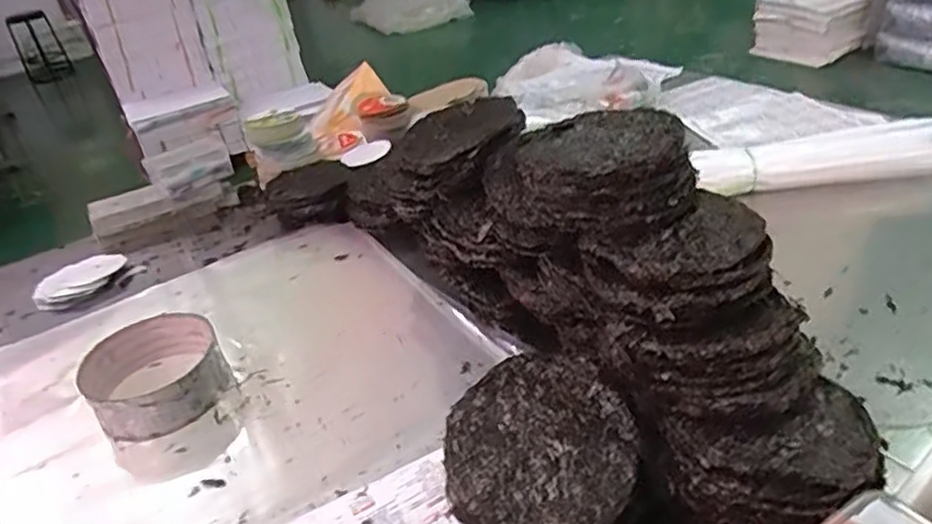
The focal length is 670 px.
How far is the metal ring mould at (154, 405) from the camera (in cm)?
106.4
